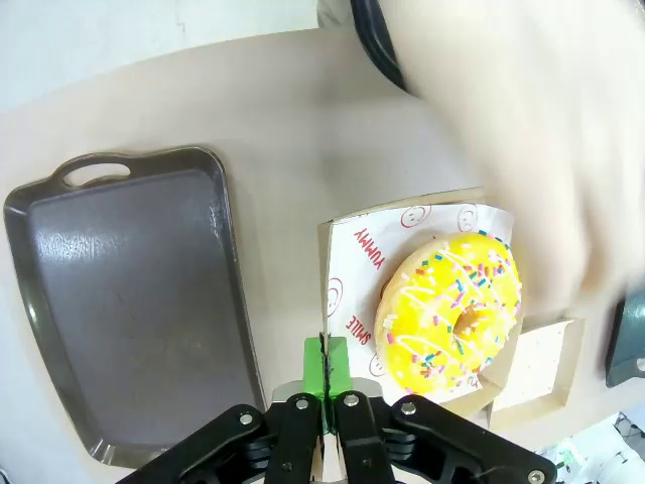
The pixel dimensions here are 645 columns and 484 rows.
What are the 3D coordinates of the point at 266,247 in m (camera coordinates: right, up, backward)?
(-0.054, 0.000, -0.357)

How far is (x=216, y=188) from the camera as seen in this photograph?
336mm

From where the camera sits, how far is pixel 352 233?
0.145m

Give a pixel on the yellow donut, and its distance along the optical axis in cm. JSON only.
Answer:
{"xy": [450, 310], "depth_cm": 15.4}

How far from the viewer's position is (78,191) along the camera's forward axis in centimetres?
33.0

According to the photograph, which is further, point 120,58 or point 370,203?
point 120,58

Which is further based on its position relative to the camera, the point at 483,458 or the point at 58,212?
the point at 58,212

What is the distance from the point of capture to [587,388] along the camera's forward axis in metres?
0.429

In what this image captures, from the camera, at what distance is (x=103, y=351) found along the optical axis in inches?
14.71

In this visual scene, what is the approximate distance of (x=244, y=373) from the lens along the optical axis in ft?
1.261

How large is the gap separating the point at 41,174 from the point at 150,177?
0.499 feet

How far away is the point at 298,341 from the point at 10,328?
16.20 inches

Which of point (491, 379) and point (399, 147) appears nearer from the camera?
point (491, 379)

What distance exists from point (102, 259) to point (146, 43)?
3.049 ft

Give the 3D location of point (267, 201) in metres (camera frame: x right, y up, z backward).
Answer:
(-0.052, 0.044, -0.347)

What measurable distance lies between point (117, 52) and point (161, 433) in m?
1.112

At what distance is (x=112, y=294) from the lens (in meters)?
0.358

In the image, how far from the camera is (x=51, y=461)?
1.397 feet
